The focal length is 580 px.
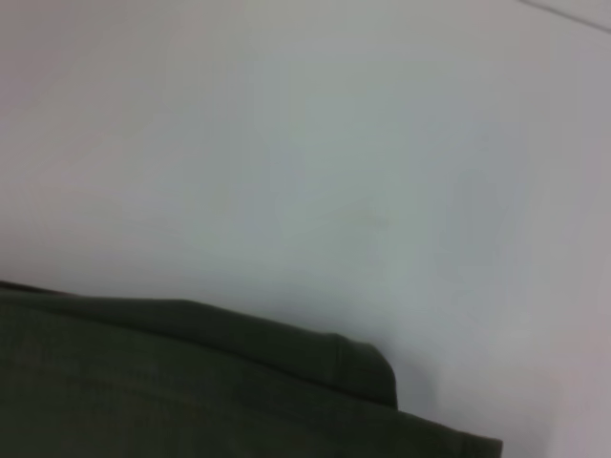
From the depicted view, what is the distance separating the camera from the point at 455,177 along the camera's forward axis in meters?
0.282

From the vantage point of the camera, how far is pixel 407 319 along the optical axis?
25.7cm

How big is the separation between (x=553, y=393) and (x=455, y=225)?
0.276ft

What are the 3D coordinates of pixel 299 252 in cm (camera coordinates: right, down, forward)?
(-0.6, 1.0, 26.4)

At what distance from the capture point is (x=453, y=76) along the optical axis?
0.300m

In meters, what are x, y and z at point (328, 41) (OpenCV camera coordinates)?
(0.009, -0.099, 0.302)

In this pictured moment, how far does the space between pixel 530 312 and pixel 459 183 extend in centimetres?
6.8

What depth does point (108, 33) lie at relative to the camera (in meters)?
0.294

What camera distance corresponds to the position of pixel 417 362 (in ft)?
0.824

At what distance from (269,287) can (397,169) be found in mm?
85

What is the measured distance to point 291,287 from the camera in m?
0.259

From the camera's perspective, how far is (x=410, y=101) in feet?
0.964

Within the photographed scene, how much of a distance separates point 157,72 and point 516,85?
18.3 cm

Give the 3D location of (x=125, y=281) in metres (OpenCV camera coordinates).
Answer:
(-0.082, 0.022, 0.255)

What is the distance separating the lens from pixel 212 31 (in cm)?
29.8

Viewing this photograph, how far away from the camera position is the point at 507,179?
0.284 metres

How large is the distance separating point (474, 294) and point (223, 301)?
113mm

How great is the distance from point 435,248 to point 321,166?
0.219 feet
